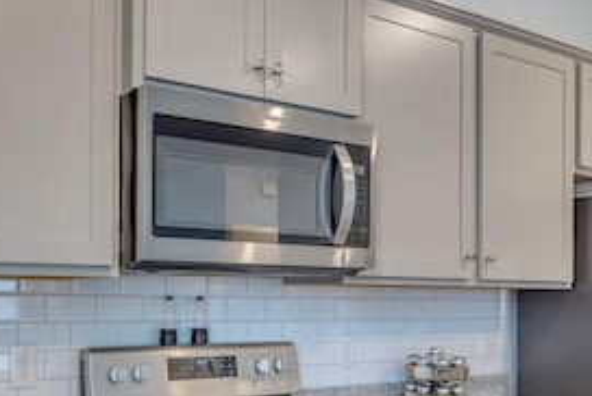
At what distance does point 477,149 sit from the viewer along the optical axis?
2654 mm

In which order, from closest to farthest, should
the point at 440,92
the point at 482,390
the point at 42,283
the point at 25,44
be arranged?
the point at 25,44 < the point at 42,283 < the point at 440,92 < the point at 482,390

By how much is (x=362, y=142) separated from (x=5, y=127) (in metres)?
1.04

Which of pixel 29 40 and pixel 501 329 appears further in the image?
pixel 501 329

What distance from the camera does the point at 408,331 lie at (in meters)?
2.85

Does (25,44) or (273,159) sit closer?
(25,44)

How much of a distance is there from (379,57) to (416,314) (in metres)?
1.05

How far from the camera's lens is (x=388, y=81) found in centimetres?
240

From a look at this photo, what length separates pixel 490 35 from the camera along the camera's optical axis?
274cm

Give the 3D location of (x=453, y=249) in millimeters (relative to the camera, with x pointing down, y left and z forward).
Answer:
(181, -516, 2531)

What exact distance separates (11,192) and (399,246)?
4.17ft

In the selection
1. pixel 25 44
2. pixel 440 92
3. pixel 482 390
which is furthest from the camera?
pixel 482 390

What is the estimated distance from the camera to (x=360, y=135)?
7.19 ft

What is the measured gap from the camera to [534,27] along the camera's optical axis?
3.55 m

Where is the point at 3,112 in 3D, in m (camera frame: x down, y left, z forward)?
(-0.20, 0.66, 1.57)

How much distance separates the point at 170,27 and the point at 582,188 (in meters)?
1.97

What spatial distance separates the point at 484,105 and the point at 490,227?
1.38 feet

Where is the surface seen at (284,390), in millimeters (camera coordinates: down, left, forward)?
(628, 41, 2305)

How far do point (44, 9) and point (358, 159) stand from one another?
38.3 inches

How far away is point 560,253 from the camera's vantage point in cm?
291

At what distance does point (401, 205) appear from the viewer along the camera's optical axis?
2400 mm

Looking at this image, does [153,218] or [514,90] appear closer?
[153,218]

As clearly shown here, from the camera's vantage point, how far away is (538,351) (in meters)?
3.09
